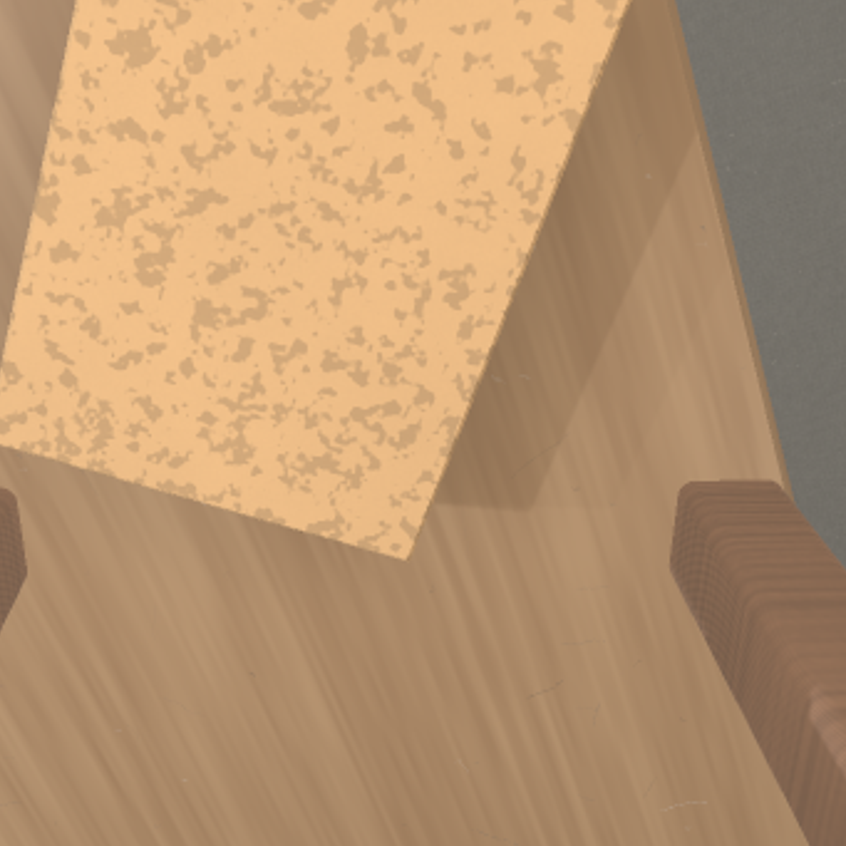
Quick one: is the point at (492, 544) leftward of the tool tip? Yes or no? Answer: no
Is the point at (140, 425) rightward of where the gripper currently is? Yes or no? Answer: no
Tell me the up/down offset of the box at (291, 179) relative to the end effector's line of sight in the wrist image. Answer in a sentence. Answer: Seen from the wrist camera, the box at (291, 179) sits off the gripper axis vertically, at 2.1 cm up.
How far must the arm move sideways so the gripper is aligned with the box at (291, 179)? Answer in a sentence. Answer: I need to move sideways to line up with the box at (291, 179), and the move is 0.9 cm left.
